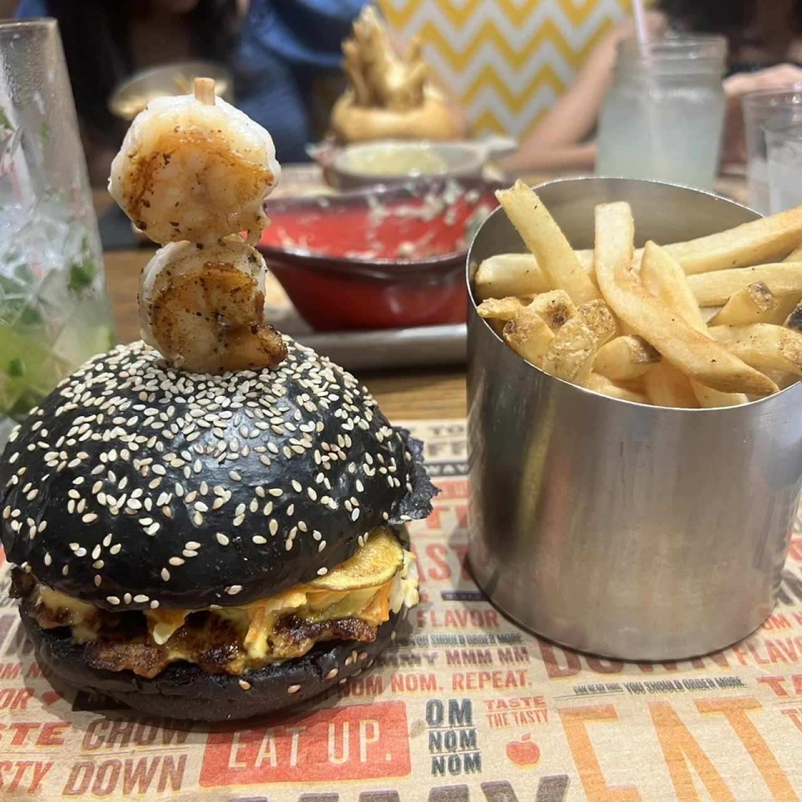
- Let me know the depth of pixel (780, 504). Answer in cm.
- 31.3 cm
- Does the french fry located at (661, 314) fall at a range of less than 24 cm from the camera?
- No
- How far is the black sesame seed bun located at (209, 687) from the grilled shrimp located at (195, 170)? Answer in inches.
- 5.2 in
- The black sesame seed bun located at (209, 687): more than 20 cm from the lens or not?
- Yes
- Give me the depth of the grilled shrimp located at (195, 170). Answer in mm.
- 277 mm
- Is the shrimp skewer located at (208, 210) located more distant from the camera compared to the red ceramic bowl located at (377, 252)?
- No
